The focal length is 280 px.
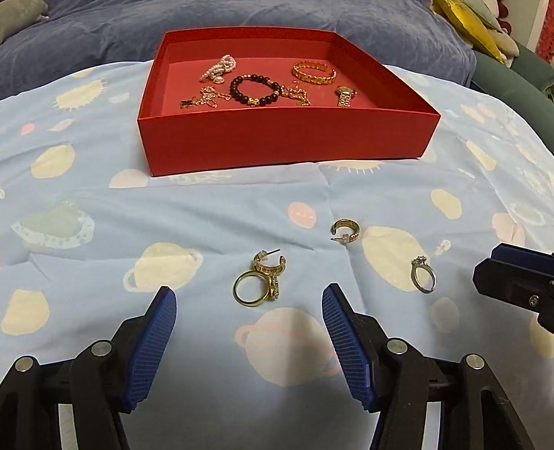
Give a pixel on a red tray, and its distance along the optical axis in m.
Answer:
(286, 146), 0.200 m

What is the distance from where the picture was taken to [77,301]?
0.399 feet

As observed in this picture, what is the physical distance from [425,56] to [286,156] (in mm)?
1008

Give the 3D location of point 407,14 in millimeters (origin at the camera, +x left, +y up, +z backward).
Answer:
(-602, 911, -900)

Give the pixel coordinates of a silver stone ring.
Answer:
[423, 274]

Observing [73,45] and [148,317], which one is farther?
[73,45]

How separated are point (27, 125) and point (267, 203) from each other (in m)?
0.295

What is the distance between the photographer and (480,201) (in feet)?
0.747

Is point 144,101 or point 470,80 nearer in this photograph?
point 144,101

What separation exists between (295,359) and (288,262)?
55 mm

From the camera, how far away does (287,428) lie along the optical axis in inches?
4.16

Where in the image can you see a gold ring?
[247,290]

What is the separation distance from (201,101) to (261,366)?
24.6cm

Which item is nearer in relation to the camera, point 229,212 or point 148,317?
point 148,317

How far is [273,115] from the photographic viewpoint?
17.6cm

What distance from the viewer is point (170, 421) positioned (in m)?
0.099

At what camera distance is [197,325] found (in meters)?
0.131

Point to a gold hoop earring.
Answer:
(271, 265)

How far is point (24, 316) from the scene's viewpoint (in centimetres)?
10.3

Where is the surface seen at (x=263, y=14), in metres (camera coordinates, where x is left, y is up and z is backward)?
(0.024, 0.607, -0.660)

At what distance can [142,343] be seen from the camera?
0.077 m
